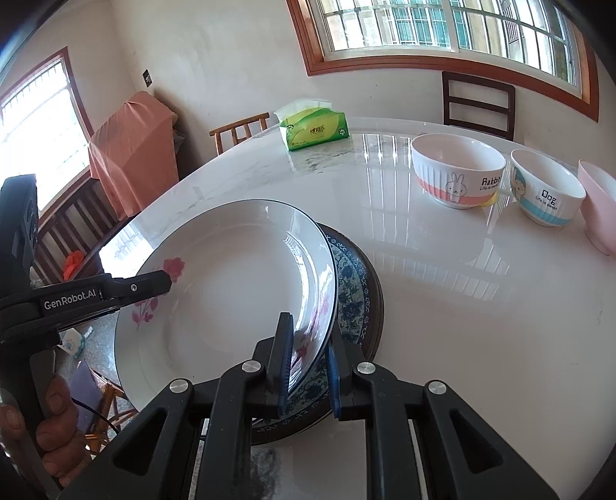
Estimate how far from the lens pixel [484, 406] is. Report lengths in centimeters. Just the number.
9.7
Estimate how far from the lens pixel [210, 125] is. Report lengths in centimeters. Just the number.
163.3
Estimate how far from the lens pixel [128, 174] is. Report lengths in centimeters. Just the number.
148.3
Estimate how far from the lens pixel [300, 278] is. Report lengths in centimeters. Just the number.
15.4
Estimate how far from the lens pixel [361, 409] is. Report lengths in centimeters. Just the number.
6.4
